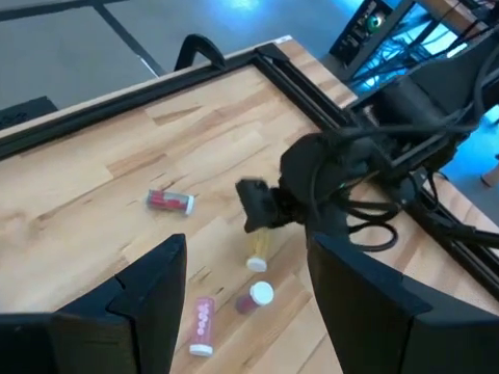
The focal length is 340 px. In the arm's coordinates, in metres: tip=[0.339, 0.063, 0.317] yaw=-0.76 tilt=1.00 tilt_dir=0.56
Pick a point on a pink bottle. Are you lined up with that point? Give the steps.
Pink bottle: at (205, 310)
Where the gripper would land, going straight down: (118, 368)
Error right in the image ≈ 0.093 m
Error up in the image ≈ 0.068 m
Image right, in the arm's axes = (cos(yaw), sin(yaw)) = (cos(-0.76), sin(-0.76)) = (0.725, -0.689)
Image up, in the arm's axes = (-sin(yaw), cos(yaw)) = (0.689, 0.725)
Move = error right × image right + error up × image up = 0.093 × (0.725, -0.689) + 0.068 × (0.689, 0.725) = (0.114, -0.015) m
New position = tip + move = (0.339, 0.063) + (0.114, -0.015) = (0.453, 0.048) m
Distance to move = √(0.114² + (-0.015)²) = 0.115 m
Lined up (within 0.02 m)? 0.115 ≥ 0.02, so no
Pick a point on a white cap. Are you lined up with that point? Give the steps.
White cap: at (260, 290)
Where the gripper would land, going straight down: (118, 368)
Error right in the image ≈ 0.142 m
Error up in the image ≈ 0.081 m
Image right, in the arm's axes = (cos(yaw), sin(yaw)) = (cos(-0.76), sin(-0.76)) = (0.725, -0.689)
Image up, in the arm's axes = (-sin(yaw), cos(yaw)) = (0.689, 0.725)
Move = error right × image right + error up × image up = 0.142 × (0.725, -0.689) + 0.081 × (0.689, 0.725) = (0.159, -0.039) m
New position = tip + move = (0.339, 0.063) + (0.159, -0.039) = (0.498, 0.024) m
Distance to move = √(0.159² + (-0.039)²) = 0.164 m
Lined up (within 0.02 m)? 0.164 ≥ 0.02, so no
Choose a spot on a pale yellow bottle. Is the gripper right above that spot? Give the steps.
Pale yellow bottle: at (253, 264)
Where the gripper would land, going straight down: (118, 368)
Error right in the image ≈ 0.163 m
Error up in the image ≈ 0.139 m
Image right, in the arm's axes = (cos(yaw), sin(yaw)) = (cos(-0.76), sin(-0.76)) = (0.725, -0.689)
Image up, in the arm's axes = (-sin(yaw), cos(yaw)) = (0.689, 0.725)
Move = error right × image right + error up × image up = 0.163 × (0.725, -0.689) + 0.139 × (0.689, 0.725) = (0.214, -0.012) m
New position = tip + move = (0.339, 0.063) + (0.214, -0.012) = (0.553, 0.051) m
Distance to move = √(0.214² + (-0.012)²) = 0.214 m
Lined up (within 0.02 m)? 0.214 ≥ 0.02, so no
